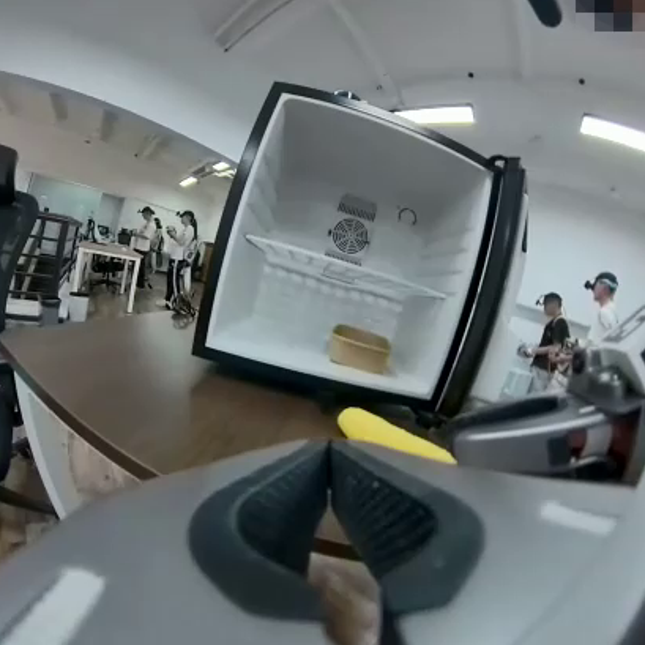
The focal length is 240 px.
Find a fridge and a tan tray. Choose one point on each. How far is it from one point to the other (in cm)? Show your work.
Fridge: at (360, 218), depth ~ 53.7 cm
Tan tray: at (360, 349), depth ~ 39.8 cm
Offset in the image plane ~ 29.3 cm
Depth offset = 53.7 - 39.8 = 13.9 cm
Straight-line distance = sqrt(offset in the image plane**2 + depth offset**2) = sqrt(29.3**2 + 13.9**2) = 32.4 cm
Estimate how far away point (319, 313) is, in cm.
56.1
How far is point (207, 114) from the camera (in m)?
2.12
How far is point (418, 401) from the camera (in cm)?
38.6
